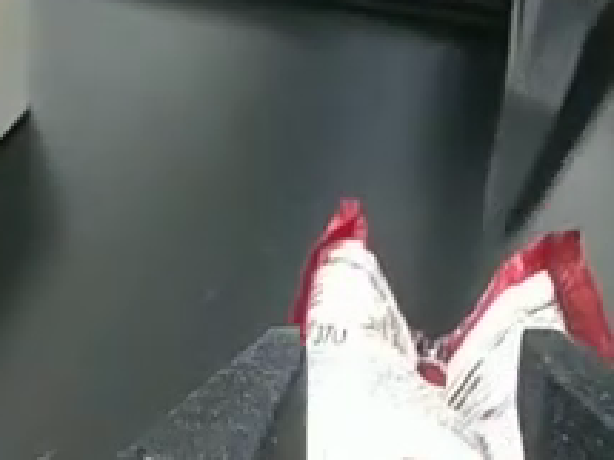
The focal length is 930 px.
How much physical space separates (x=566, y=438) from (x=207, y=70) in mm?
401

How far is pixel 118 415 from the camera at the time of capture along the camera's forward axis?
0.996 ft

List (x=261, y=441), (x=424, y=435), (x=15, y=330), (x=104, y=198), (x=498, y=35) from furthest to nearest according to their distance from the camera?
(x=498, y=35) > (x=104, y=198) > (x=15, y=330) > (x=424, y=435) > (x=261, y=441)

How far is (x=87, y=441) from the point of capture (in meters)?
0.295

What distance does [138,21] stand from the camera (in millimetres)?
500

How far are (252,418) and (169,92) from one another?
384 millimetres

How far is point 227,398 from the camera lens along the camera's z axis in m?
0.085

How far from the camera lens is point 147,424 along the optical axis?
0.301 meters

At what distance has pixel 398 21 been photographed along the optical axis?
516 millimetres

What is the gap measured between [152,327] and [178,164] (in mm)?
97

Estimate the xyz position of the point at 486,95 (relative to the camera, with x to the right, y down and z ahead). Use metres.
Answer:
(0.091, -0.068, 0.465)

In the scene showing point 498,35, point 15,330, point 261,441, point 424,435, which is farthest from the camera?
point 498,35

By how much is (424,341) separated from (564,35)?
14.8 centimetres

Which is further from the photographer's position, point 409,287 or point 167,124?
point 167,124

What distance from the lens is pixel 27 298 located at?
0.341 meters

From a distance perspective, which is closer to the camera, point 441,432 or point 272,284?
point 441,432

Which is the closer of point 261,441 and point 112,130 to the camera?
point 261,441

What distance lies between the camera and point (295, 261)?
14.37 inches

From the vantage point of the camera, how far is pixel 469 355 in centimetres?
26.4

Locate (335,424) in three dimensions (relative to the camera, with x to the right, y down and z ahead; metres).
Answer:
(0.007, 0.050, 0.240)

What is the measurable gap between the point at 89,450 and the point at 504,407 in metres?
0.130

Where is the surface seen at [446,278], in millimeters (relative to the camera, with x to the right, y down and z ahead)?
(55, 19, 362)

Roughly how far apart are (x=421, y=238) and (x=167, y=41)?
0.190 metres
